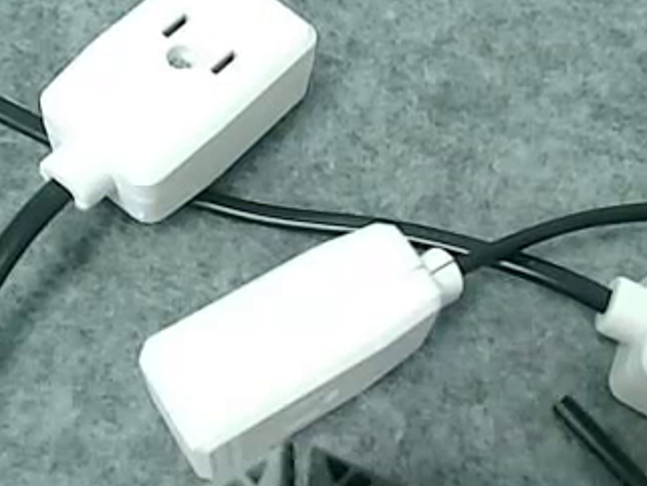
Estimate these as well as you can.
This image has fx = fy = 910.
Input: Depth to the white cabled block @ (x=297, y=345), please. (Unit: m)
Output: Roughly 0.125 m
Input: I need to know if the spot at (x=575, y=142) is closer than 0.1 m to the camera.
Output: No
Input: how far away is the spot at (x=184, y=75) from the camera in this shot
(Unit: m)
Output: Roughly 0.143 m
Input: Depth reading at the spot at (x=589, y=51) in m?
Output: Roughly 0.178 m
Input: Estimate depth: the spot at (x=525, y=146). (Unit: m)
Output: Roughly 0.168 m
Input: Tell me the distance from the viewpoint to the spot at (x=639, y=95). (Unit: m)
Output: Roughly 0.176 m
